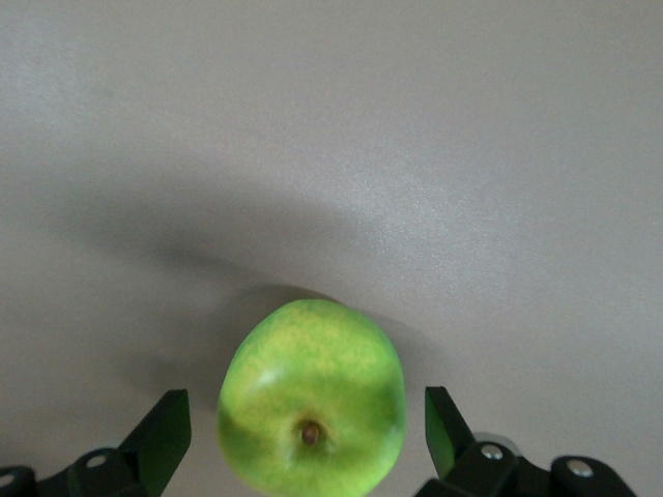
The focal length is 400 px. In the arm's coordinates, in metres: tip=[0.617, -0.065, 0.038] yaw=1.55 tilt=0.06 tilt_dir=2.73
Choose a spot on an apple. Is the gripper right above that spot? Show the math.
Apple: pixel (312, 400)
Where the gripper would land: (307, 395)
Gap right in the picture ≈ 0.003 m
Gap up in the picture ≈ 0.007 m
Picture right, in the arm's axes = (cos(yaw), sin(yaw)) = (cos(1.55), sin(1.55)) = (0.021, 1.000)
Picture up, in the arm's axes = (-sin(yaw), cos(yaw)) = (-1.000, 0.021)
Move = gap right * picture right + gap up * picture up = 0.003 * (0.021, 1.000) + 0.007 * (-1.000, 0.021) = (-0.007, 0.003) m
Goal = tip + move = (0.617, -0.065) + (-0.007, 0.003) = (0.610, -0.062) m
Distance to move = sqrt((-0.007)^2 + 0.003^2) = 0.008 m
Lined up (within 0.02 m)? 0.008 < 0.02, so yes
